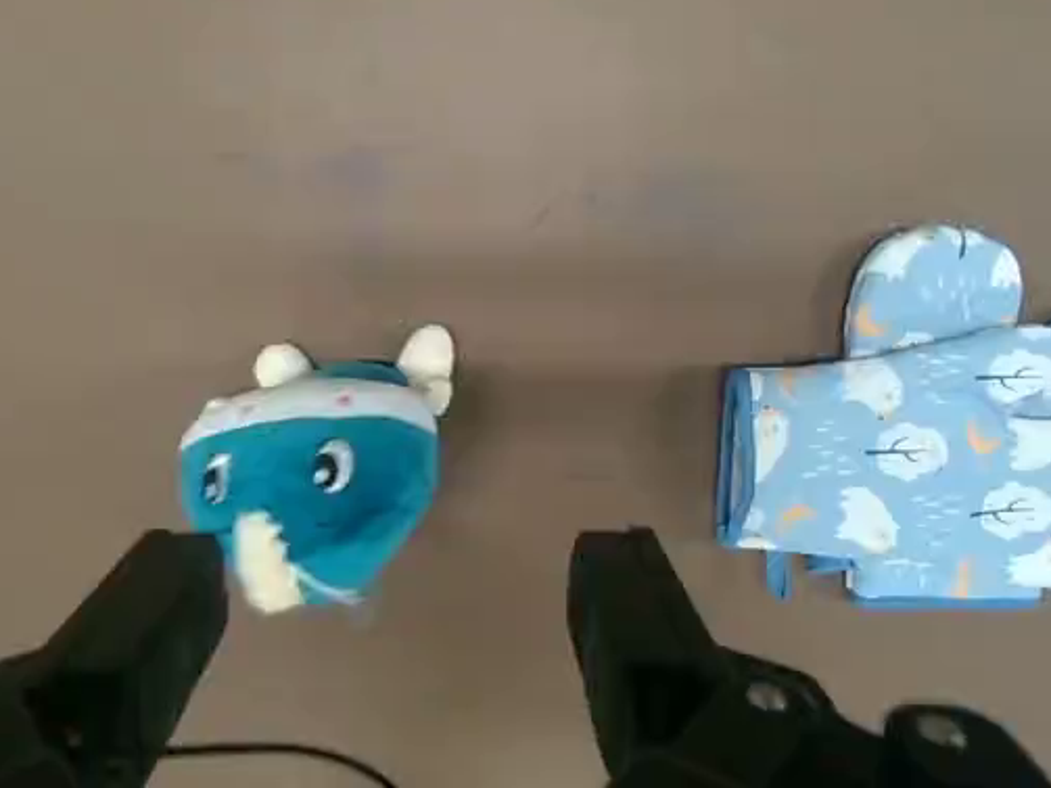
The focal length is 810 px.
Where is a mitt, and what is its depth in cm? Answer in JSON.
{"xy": [930, 423], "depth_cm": 51.7}
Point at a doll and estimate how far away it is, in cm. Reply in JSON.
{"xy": [316, 465], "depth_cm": 38.8}
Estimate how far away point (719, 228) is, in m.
0.533
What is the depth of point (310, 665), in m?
0.602
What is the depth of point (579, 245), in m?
0.539
